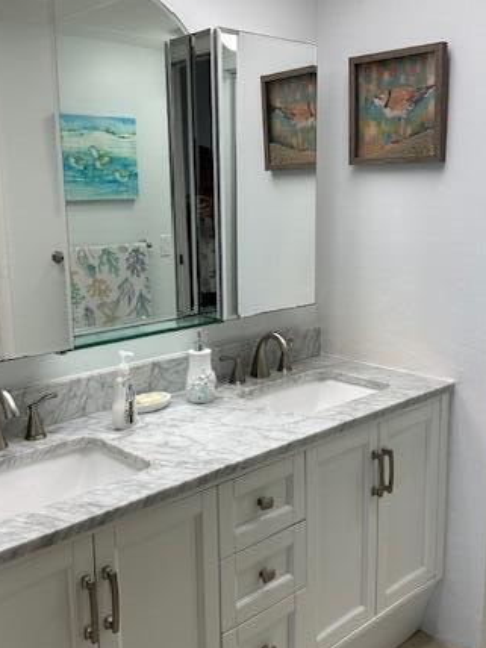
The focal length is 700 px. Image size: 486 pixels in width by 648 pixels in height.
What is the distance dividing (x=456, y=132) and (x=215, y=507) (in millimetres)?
1322

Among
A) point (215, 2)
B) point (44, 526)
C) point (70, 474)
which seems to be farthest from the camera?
point (215, 2)

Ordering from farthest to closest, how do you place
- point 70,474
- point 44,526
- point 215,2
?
point 215,2
point 70,474
point 44,526

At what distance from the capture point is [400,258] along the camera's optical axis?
7.65 ft

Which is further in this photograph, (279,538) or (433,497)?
(433,497)

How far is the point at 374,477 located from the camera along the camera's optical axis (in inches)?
80.3

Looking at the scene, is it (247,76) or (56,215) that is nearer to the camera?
(56,215)

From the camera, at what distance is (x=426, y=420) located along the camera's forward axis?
219 cm

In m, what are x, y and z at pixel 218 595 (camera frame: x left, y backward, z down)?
(0.06, -1.65, 0.63)

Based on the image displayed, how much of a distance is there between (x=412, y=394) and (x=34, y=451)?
1.10m

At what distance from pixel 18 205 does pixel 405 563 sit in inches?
61.2

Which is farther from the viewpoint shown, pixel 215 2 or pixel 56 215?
pixel 215 2

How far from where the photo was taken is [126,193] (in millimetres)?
1930

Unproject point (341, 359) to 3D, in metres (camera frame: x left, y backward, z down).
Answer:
(-0.35, -2.54, 0.13)

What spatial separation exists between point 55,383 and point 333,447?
0.76m

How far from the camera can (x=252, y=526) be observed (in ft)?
5.59

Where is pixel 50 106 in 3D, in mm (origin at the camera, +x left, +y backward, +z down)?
(478, -1737, -540)

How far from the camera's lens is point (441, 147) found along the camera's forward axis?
2133mm

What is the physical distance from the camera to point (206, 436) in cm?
179

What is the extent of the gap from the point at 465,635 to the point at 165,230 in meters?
1.62

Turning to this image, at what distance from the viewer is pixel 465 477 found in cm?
226

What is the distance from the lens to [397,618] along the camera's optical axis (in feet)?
7.54

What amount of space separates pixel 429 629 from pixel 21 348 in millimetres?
1683
